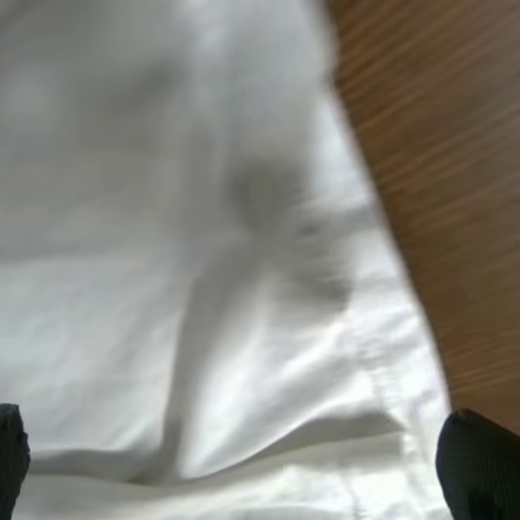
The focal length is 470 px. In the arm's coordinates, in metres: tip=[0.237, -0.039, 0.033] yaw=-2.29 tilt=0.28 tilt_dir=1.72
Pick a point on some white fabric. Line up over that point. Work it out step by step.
White fabric: pixel (81, 243)
Spot straight below the gripper: (262, 290)
Offset right in the image ≈ -0.051 m
Offset up in the image ≈ 0.010 m
Image right, in the arm's axes = (cos(yaw), sin(yaw)) = (cos(-2.29), sin(-2.29)) = (-0.659, -0.752)
Image up, in the arm's axes = (-sin(yaw), cos(yaw)) = (0.752, -0.659)
Move = offset right · image right + offset up · image up = -0.051 · (-0.659, -0.752) + 0.010 · (0.752, -0.659) = (0.041, 0.032) m
Goal = tip + move = (0.237, -0.039) + (0.041, 0.032) = (0.278, -0.007) m
Distance to move = √(0.041² + 0.032²) = 0.052 m
Lined up before moving (within 0.02 m)? 0.052 ≥ 0.02, so no
